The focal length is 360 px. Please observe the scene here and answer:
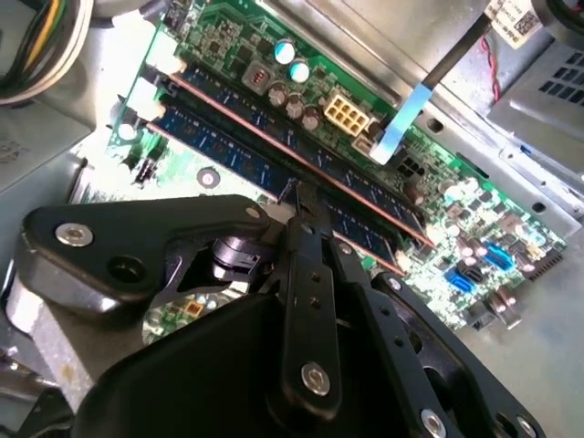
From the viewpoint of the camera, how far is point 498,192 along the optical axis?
0.627 ft

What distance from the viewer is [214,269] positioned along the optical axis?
0.349ft

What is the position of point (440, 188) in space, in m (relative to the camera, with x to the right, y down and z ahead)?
(0.077, -0.015, 0.186)

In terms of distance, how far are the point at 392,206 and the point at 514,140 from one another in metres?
0.06

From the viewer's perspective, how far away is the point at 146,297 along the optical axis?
66mm

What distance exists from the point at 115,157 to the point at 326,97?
0.11 m

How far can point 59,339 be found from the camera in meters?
0.06

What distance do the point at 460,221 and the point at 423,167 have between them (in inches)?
1.66

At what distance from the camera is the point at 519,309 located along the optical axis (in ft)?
0.71

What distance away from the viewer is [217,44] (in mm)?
151

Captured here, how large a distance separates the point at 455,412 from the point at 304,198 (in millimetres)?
89

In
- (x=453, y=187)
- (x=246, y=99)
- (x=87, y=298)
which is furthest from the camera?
(x=453, y=187)

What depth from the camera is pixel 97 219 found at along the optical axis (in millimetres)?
75

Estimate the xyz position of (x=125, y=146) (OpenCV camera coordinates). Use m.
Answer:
(-0.081, -0.035, 0.175)

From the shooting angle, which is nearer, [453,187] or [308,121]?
[308,121]

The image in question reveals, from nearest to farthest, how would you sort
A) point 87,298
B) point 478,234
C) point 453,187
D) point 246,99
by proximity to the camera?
point 87,298
point 246,99
point 453,187
point 478,234

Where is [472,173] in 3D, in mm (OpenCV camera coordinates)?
(93, -23, 184)

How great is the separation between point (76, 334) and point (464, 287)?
0.21 metres

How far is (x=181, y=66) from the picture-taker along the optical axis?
0.14 meters

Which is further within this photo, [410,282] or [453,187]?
[410,282]

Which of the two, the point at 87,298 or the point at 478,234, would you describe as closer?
the point at 87,298

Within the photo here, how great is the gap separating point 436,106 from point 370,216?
0.210 feet

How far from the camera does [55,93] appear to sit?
0.17m
